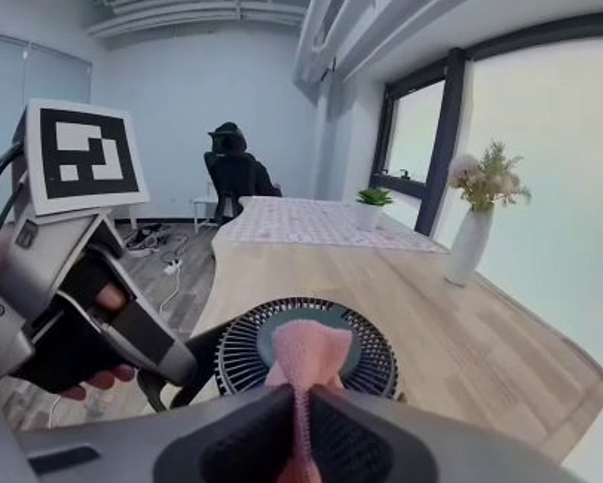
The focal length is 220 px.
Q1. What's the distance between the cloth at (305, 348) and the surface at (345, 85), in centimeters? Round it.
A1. 296 cm

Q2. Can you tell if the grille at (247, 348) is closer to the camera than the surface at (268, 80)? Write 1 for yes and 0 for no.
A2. 1

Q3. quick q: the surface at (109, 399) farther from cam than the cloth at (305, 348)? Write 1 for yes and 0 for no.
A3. 1

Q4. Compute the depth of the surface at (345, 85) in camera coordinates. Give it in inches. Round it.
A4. Roughly 93 in.

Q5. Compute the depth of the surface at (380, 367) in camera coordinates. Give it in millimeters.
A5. The surface at (380, 367) sits about 147 mm away.

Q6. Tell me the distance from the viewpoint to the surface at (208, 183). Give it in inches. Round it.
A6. The depth is 120 in.

